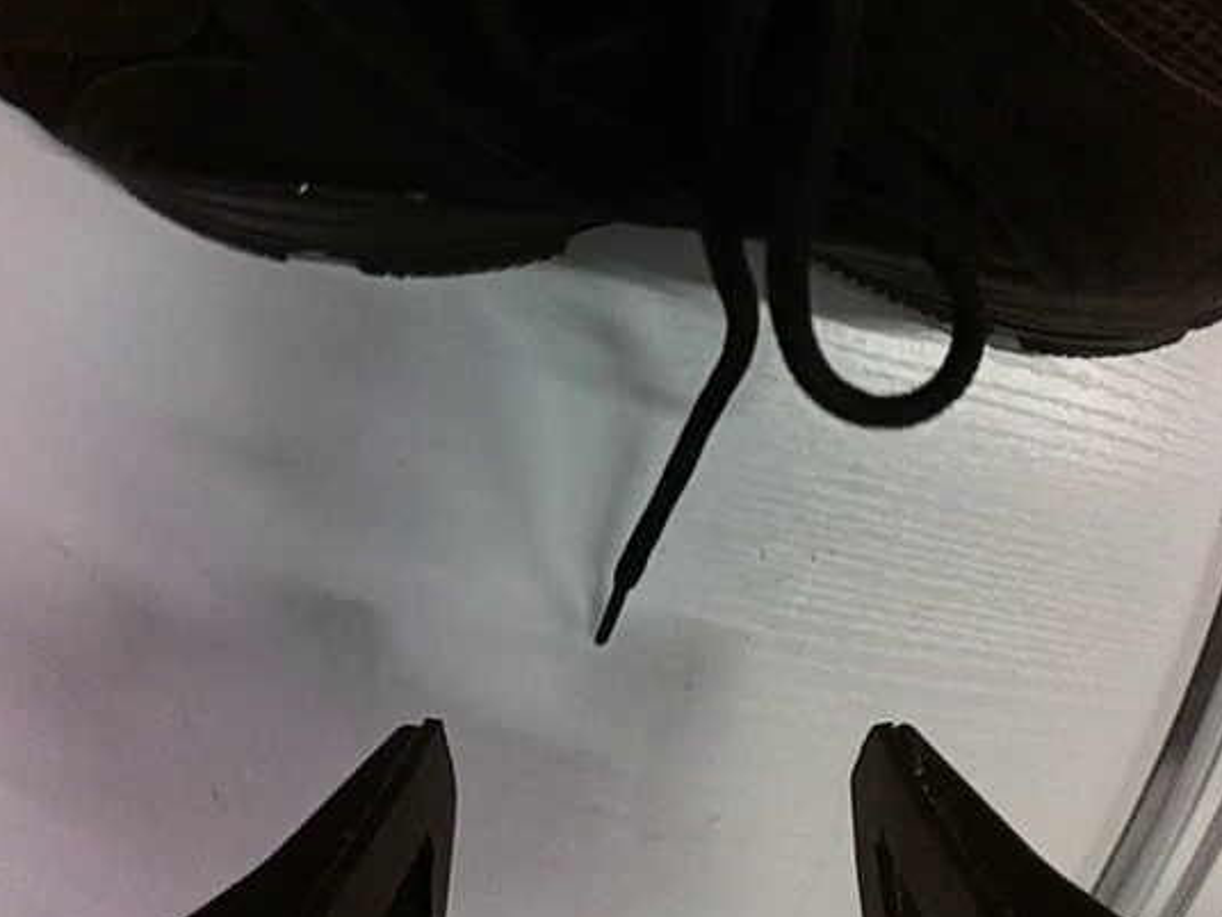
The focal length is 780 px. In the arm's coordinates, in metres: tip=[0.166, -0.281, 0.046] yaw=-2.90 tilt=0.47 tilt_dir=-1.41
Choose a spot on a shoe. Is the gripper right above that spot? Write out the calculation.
Shoe: at (1052, 85)
Going straight down, the gripper lands at: (657, 645)
Offset right in the picture ≈ 0.034 m
Offset up in the picture ≈ 0.077 m
Picture right, in the arm's axes = (cos(yaw), sin(yaw)) = (cos(-2.90), sin(-2.90)) = (-0.971, -0.239)
Picture up, in the arm's axes = (-sin(yaw), cos(yaw)) = (0.239, -0.971)
Move = offset right × picture right + offset up × picture up = 0.034 × (-0.971, -0.239) + 0.077 × (0.239, -0.971) = (-0.015, -0.083) m
New position = tip + move = (0.166, -0.281) + (-0.015, -0.083) = (0.151, -0.364) m
Distance to move = √((-0.015)² + (-0.083)²) = 0.084 m
Lined up (within 0.02 m)? 0.084 ≥ 0.02, so no
